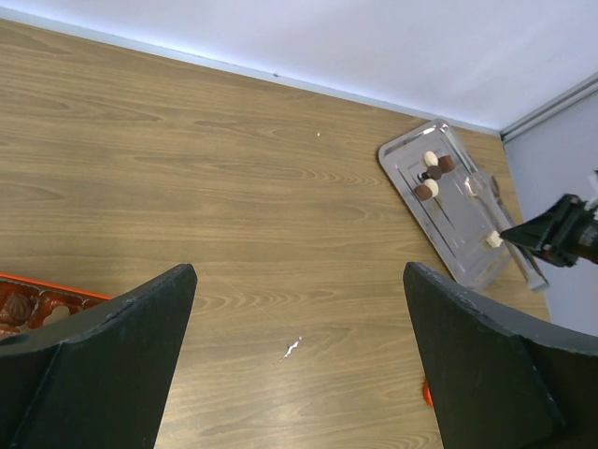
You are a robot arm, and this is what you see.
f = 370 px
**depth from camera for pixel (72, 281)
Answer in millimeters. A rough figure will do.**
Depth: 447 mm.

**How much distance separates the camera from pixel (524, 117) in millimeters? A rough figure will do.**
About 929 mm.

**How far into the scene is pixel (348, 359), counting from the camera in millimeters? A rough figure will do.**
It's about 571 mm away.

